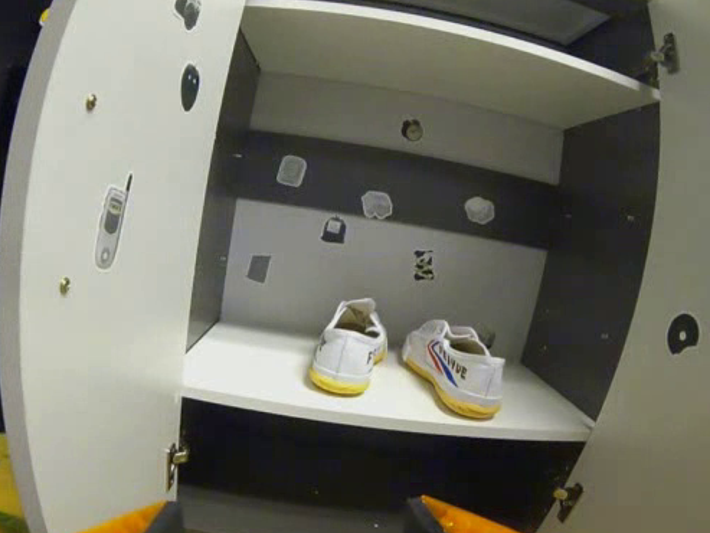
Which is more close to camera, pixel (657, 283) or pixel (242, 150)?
pixel (657, 283)
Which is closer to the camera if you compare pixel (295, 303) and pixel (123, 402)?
pixel (123, 402)
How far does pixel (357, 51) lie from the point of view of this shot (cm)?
51.2
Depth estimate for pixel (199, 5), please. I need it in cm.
27.0
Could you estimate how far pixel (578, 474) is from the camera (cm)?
41.2
